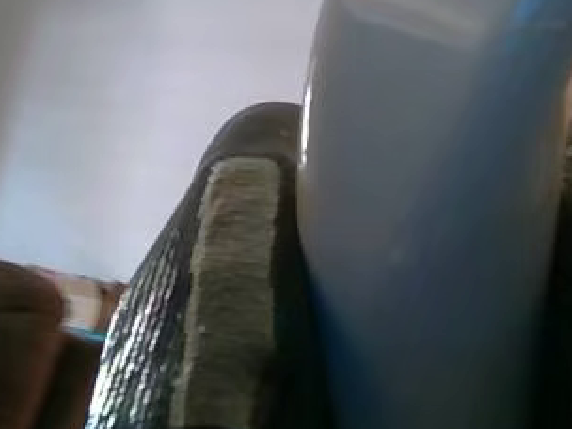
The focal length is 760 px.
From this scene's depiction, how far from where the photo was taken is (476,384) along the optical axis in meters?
0.063

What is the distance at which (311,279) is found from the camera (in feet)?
0.207

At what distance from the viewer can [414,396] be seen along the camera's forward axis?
0.063 m

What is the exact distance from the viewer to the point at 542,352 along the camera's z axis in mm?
64

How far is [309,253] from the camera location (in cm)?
6.3

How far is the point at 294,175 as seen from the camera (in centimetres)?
6.6

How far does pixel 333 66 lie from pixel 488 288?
2.1 cm

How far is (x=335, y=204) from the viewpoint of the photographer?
0.200 ft

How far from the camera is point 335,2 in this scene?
6.1cm

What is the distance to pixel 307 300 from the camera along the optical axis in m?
0.062

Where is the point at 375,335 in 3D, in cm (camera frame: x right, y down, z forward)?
(0.7, 0.9, 6.2)

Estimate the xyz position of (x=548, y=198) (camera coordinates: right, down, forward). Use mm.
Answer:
(20, -1, 59)

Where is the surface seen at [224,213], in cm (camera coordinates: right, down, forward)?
(-0.5, 0.0, 6.3)
